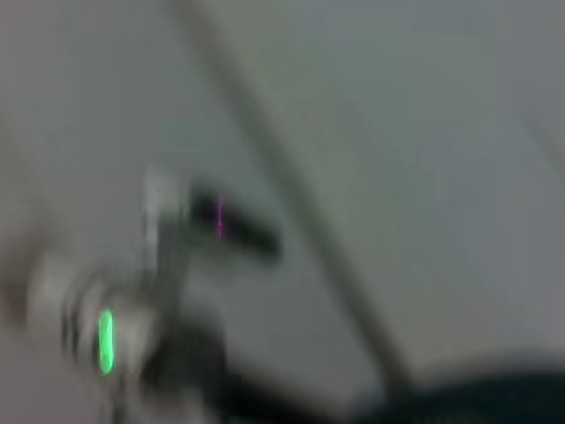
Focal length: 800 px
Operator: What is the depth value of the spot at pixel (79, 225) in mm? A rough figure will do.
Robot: 1141 millimetres
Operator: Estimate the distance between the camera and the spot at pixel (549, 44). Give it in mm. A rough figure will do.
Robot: 498 millimetres
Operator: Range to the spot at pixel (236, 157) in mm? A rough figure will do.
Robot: 1093 millimetres
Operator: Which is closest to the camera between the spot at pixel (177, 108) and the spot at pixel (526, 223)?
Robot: The spot at pixel (526, 223)
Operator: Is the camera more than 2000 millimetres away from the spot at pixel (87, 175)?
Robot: No
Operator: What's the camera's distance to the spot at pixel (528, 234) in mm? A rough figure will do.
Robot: 632 millimetres
